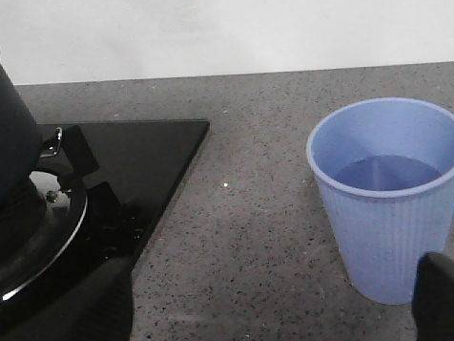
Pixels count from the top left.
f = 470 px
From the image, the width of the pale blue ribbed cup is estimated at 7.7 cm.
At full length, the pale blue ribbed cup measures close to 11.8 cm.
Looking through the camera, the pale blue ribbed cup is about 21.3 cm away.
